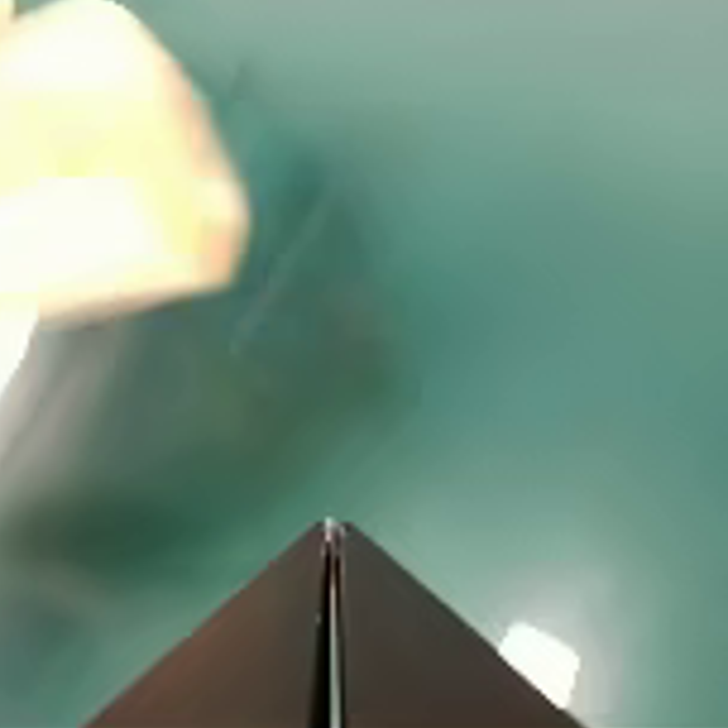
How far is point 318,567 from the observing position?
146mm

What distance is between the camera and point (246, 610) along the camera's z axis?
0.131m

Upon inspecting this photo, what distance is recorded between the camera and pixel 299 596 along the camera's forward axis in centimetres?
13.5

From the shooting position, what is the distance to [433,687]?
11.1 cm

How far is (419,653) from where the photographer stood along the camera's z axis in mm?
119

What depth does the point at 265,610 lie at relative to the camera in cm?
13.1
